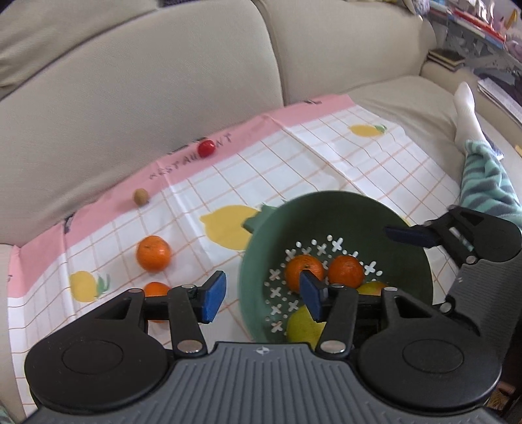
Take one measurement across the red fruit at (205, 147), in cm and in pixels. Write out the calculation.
Physical size ≈ 3.5 cm
Edge pixels: (197, 152), (215, 143)
Size in pixels = √((215 − 197)² + (152 − 143)²) = 20 px
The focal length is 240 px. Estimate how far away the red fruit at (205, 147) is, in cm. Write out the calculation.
Distance from the camera = focal length × physical size / size in pixels = 240 × 3.5 / 20 = 42.0 cm
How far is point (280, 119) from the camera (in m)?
0.46
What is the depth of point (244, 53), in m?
0.42
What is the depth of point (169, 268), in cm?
29.5
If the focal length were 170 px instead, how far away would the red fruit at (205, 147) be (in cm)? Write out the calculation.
Distance from the camera = focal length × physical size / size in pixels = 170 × 3.5 / 20 = 29.8 cm
